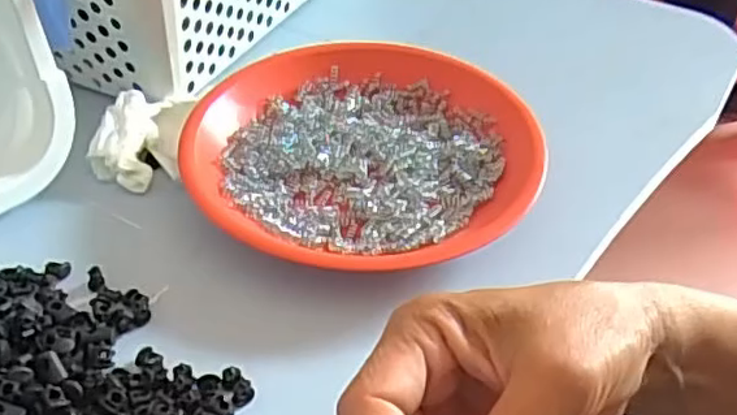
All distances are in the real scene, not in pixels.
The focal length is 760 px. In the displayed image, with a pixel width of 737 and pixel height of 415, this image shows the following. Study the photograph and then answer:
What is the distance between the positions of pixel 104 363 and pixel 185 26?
20.8 cm

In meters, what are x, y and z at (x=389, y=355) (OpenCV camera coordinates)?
(0.006, 0.048, 0.246)

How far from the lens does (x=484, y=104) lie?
0.458 metres

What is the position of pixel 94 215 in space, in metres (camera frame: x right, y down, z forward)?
(-0.149, 0.005, 0.411)

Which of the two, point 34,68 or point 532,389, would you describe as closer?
point 532,389

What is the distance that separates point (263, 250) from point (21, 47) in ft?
0.549

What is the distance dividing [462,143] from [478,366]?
211 millimetres

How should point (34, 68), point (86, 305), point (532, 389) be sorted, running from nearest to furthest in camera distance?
point (532, 389), point (86, 305), point (34, 68)

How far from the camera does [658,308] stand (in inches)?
10.77

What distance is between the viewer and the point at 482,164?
1.399ft

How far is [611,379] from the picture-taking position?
237 mm

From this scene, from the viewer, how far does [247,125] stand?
1.482 ft

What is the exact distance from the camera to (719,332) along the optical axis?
293 mm

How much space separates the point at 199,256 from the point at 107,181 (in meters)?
0.090

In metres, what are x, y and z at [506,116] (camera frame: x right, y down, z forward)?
(0.079, -0.052, 0.443)

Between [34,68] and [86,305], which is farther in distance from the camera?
[34,68]

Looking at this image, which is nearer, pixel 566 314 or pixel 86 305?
pixel 566 314

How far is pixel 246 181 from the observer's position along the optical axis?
412mm

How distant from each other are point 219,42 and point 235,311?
0.663 feet

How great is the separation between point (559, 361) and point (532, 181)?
176mm

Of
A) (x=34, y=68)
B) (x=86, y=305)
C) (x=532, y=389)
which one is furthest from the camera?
(x=34, y=68)

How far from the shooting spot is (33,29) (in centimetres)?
38.9

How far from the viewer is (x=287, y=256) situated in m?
0.358
